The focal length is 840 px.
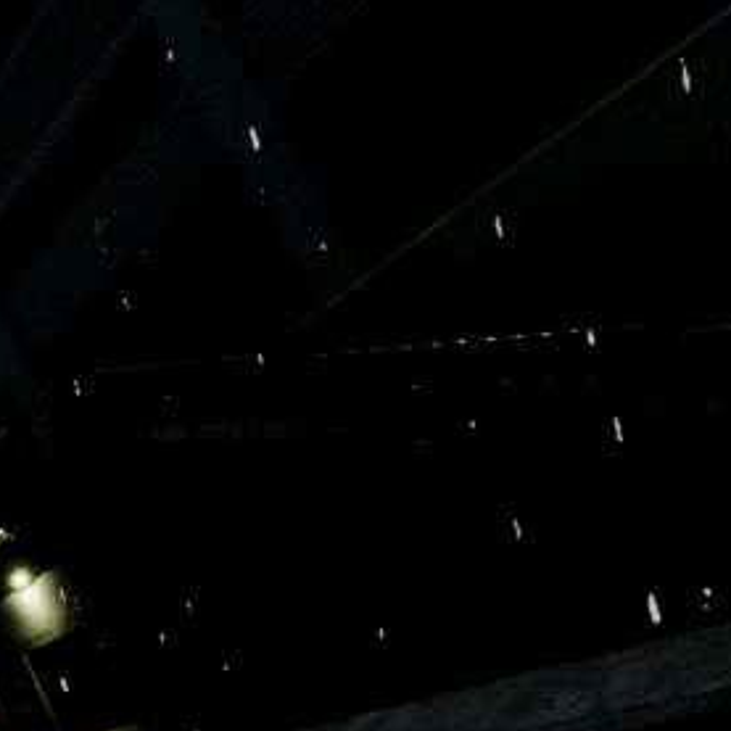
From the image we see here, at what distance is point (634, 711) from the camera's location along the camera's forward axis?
7336 millimetres

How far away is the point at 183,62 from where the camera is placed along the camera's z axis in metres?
13.1

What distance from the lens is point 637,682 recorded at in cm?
793

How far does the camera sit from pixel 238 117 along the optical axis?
12790 millimetres

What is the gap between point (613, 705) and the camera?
7676 mm

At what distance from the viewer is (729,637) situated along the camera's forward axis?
7.97m

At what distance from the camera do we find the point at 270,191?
12809 millimetres
